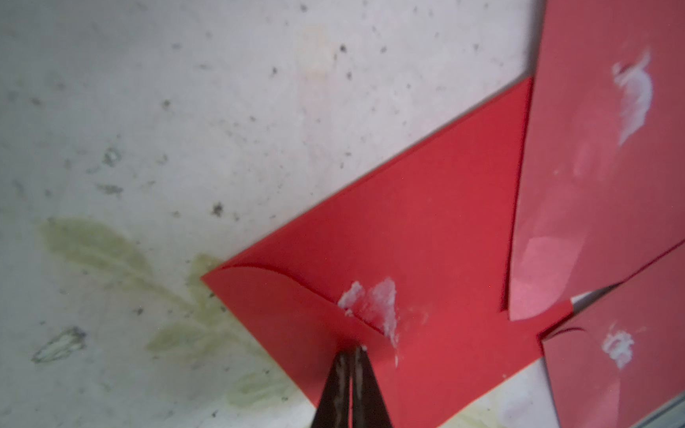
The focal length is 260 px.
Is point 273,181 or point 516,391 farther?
point 516,391

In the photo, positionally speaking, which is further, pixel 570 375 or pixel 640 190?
pixel 570 375

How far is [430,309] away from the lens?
3.55 inches

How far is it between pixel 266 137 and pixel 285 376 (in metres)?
0.072

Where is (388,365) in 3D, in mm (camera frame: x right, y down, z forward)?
(16, 50, 93)

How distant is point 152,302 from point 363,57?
0.263ft

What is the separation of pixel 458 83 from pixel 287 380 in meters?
0.099

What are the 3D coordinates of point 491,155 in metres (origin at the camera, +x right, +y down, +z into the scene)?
(0.043, -0.016, 0.076)

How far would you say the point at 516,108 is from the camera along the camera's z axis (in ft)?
0.235

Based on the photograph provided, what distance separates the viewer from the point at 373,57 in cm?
6.3

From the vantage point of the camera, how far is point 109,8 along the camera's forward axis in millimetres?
52

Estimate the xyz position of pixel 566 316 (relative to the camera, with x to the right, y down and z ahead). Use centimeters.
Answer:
(9.0, 3.9, 10.4)

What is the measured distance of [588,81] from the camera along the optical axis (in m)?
0.072

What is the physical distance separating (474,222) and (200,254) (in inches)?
3.16

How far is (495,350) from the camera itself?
10.2 cm

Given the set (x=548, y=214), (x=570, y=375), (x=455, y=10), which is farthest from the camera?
(x=570, y=375)

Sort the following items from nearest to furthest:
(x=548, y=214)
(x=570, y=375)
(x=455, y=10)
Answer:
(x=455, y=10)
(x=548, y=214)
(x=570, y=375)

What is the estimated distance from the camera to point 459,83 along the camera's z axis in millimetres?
68

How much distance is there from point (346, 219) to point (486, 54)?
0.054 meters

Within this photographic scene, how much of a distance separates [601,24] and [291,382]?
0.132 meters

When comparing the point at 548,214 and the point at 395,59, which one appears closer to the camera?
the point at 395,59

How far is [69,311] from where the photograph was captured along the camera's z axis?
2.75 inches

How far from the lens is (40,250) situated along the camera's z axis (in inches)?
2.52
